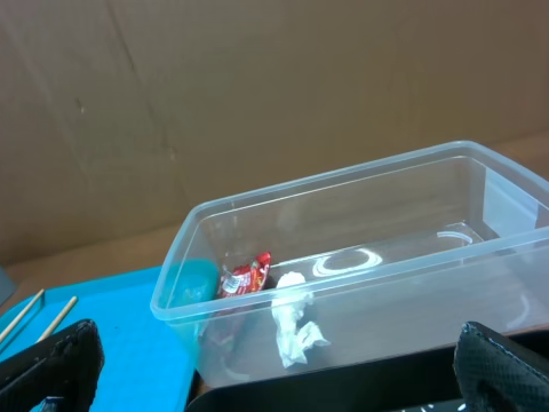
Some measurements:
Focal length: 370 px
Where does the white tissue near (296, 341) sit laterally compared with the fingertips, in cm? right by 1.5 centimetres
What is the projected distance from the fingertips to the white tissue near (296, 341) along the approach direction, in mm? roughly 147 millimetres
